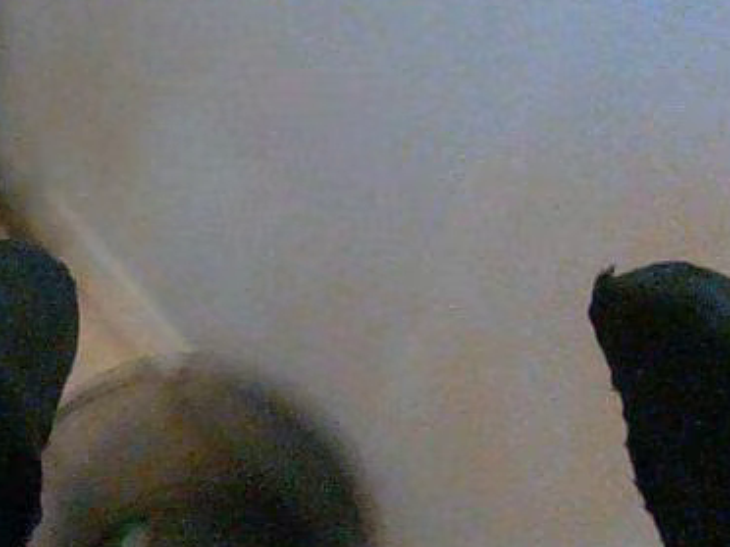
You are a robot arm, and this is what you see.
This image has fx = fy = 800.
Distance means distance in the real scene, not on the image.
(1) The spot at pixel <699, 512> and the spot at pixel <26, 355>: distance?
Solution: about 3 inches
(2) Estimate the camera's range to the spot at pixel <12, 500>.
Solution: about 3 inches
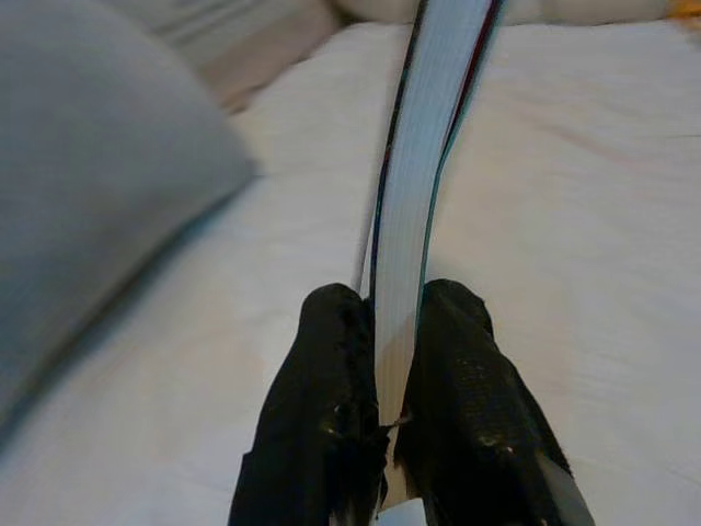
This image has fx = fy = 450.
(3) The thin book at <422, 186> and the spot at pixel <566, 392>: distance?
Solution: about 10 inches
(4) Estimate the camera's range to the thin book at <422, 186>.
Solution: about 3 inches
